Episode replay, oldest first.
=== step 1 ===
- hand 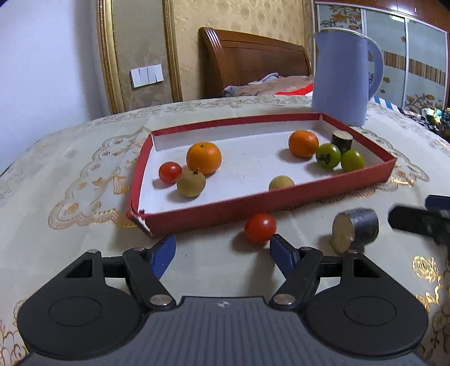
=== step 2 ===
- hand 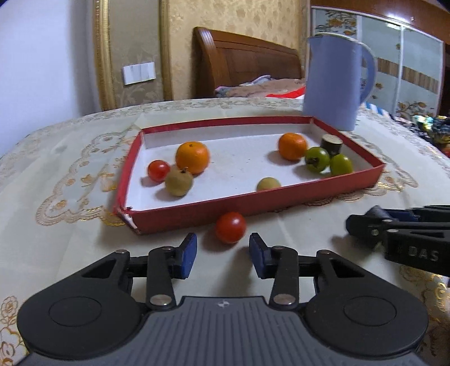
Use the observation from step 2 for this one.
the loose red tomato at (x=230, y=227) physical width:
25 mm
